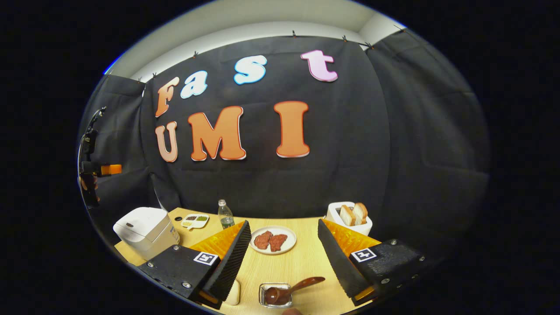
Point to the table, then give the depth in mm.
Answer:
(302, 262), 365 mm

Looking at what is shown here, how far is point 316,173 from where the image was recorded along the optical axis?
0.687 m

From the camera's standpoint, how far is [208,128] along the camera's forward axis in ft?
2.227

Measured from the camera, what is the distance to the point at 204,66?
23.60 inches

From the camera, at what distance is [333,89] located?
0.617m

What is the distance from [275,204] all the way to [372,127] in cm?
70.5

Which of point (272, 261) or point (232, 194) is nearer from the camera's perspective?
point (272, 261)

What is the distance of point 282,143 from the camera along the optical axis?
0.680m

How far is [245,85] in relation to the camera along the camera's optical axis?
64.1cm

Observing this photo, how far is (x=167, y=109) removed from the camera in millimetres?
649

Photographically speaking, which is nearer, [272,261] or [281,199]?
[272,261]

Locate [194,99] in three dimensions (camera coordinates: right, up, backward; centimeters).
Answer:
(-50.8, 40.5, -64.2)

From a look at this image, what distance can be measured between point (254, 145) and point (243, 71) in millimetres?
497

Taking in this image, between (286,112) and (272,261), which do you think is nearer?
(272,261)

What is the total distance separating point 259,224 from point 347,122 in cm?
74.8

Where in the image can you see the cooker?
(146, 231)

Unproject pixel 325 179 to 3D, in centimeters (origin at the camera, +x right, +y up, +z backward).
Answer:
(22.6, -11.1, -68.6)

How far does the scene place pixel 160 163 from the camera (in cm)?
71.6

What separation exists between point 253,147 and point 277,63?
1.861 feet
